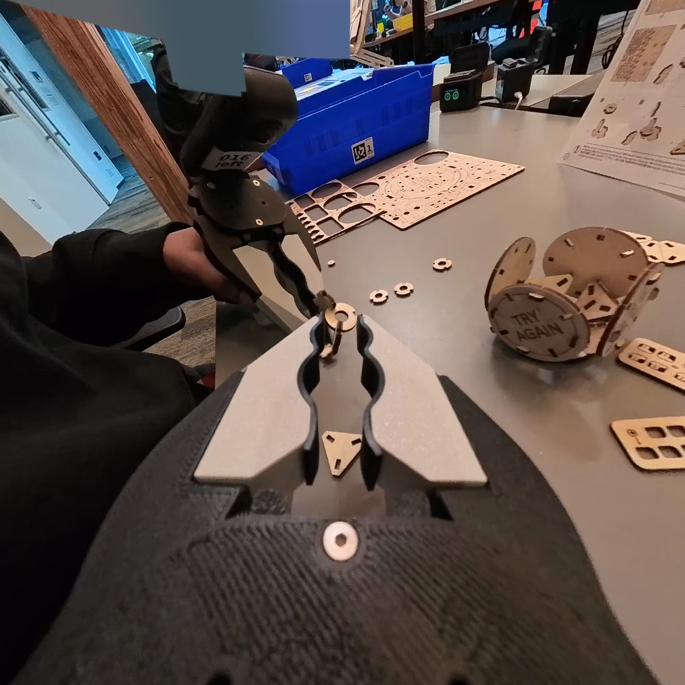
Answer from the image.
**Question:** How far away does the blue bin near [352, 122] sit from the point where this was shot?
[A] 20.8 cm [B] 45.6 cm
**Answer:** [B]

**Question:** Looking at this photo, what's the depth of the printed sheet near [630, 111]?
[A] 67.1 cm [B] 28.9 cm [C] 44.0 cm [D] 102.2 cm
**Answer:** [B]

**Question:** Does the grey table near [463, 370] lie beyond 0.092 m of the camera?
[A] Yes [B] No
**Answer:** [A]

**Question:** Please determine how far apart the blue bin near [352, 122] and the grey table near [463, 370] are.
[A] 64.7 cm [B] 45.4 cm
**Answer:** [B]

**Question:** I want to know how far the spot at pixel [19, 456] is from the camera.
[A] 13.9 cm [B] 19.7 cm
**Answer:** [A]

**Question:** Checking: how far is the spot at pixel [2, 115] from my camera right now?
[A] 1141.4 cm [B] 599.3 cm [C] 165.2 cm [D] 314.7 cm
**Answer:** [D]

